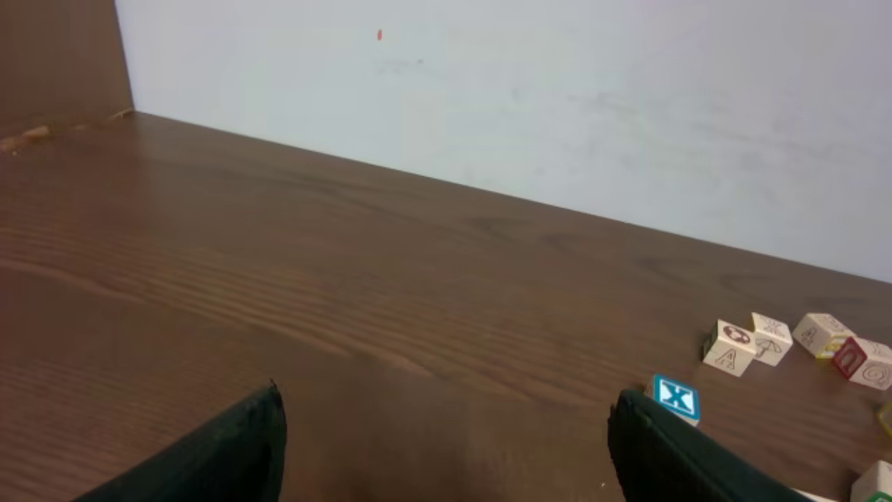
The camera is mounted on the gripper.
how far sideways is the block @ x=729, y=347 from the tool tip
Right: 9.0 inches.

distance from fingertips to the blue-faced cube @ x=666, y=391?
Around 10.4 inches.

would 4 inches of forward travel leave the gripper short of the block @ x=729, y=347
Reply YES or NO.
YES.

